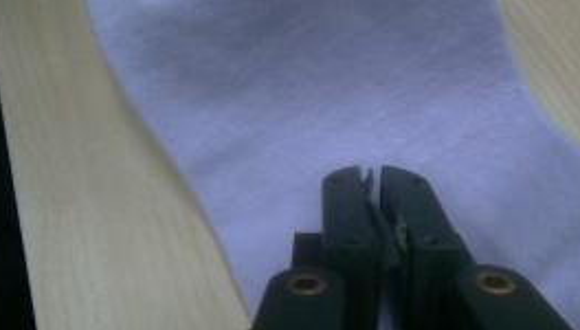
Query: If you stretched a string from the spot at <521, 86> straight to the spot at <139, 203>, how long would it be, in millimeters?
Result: 106 mm or so.
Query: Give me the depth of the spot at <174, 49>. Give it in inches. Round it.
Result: That's 5 in.
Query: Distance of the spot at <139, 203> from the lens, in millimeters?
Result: 131 mm.
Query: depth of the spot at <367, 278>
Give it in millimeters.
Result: That's 71 mm.
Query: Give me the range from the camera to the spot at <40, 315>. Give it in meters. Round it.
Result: It's roughly 0.12 m from the lens.
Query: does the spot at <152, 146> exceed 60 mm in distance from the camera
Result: Yes.
